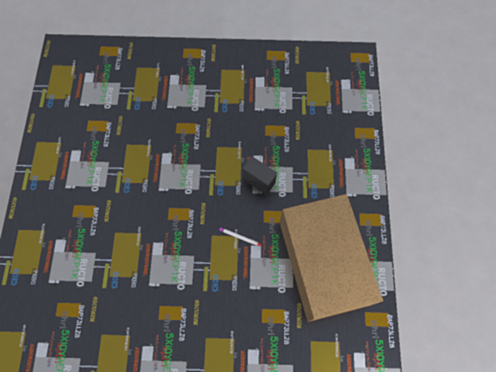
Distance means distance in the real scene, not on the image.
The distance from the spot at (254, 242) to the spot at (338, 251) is 218 millimetres.
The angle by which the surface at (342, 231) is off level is 0 deg.
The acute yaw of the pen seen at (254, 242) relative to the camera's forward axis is 68 deg.
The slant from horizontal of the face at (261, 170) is 0 deg.
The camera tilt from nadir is 20 deg.
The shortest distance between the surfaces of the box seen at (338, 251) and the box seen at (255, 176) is 78 millimetres.
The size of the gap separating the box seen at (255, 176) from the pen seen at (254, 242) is 125 millimetres.
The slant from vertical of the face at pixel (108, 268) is 90 deg.
